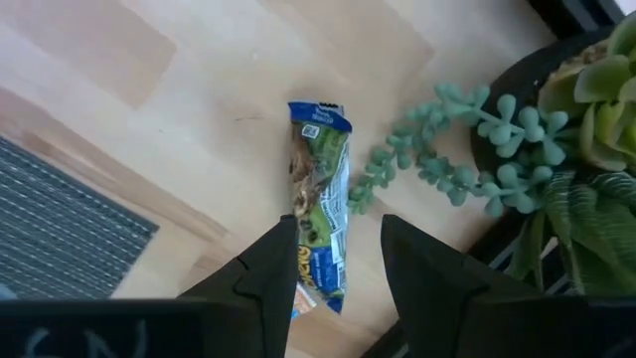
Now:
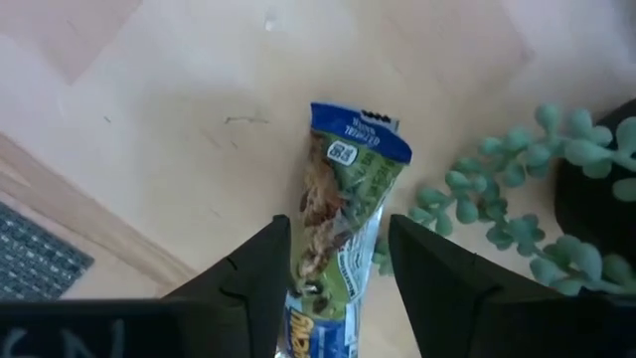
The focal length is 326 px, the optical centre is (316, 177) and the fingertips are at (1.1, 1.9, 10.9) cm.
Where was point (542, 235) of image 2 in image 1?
[452, 169]
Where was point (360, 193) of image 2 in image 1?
[324, 155]
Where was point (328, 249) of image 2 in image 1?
[311, 196]
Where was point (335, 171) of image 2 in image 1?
[308, 143]
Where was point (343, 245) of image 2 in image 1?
[322, 193]
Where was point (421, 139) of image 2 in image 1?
[368, 117]
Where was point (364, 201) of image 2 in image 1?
[328, 160]
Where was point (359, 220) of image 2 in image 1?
[328, 173]
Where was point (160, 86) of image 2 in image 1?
[192, 104]
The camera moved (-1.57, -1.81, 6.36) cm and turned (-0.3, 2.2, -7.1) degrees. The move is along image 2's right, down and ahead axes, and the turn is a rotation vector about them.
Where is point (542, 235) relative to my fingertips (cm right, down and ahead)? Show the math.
Match in image 1: (452, 169)
Lens distortion: small
Corrected for the turn = (452, 169) rotated by (0.3, -2.2, 7.1) degrees = (438, 183)
Shift in x = 438 − 542 = -104 px
Pixels from centre = 438 − 316 = 122 px
Depth = (focal length × move right − pixels from centre × move ahead) ÷ shift = (326 × (-1.57) − 122 × 6.36) ÷ (-104) = (-511.82 − 775.92) ÷ (-104) = -1287.74 ÷ (-104) = 12.4 cm
Right of the camera = (x − centre x) × depth ÷ focal length = (542 − 316) × 12.4 ÷ 326 = 8.6 cm
Down from the camera = (y − centre y) × depth ÷ focal length = (235 − 177) × 12.4 ÷ 326 = 2.2 cm
Offset = (right, down, depth) − fingertips = (8.6, 2.2, 12.4) − (1.1, 1.9, 10.9) = (7.5, 0.3, 1.5) cm
Would closing now pinch that exact spot? no
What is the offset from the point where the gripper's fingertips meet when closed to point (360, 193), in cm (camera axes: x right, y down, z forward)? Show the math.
Match in image 1: (324, 155)
Lens distortion: small
Corrected for the turn = (324, 155) rotated by (0.3, -2.2, 7.1) degrees = (314, 154)
Shift in x = 314 − 360 = -46 px
Pixels from centre = 314 − 316 = -2 px
Depth = (focal length × move right − pixels from centre × move ahead) ÷ shift = (326 × (-1.57) − (-2) × 6.36) ÷ (-46) = (-511.82 − (-12.72)) ÷ (-46) = -499.1 ÷ (-46) = 10.8 cm
Right of the camera = (x − centre x) × depth ÷ focal length = (360 − 316) × 10.8 ÷ 326 = 1.5 cm
Down from the camera = (y − centre y) × depth ÷ focal length = (193 − 177) × 10.8 ÷ 326 = 0.5 cm
Offset = (right, down, depth) − fingertips = (1.5, 0.5, 10.8) − (1.1, 1.9, 10.9) = (0.4, -1.4, -0.1) cm
Would closing now pinch that exact spot? maybe
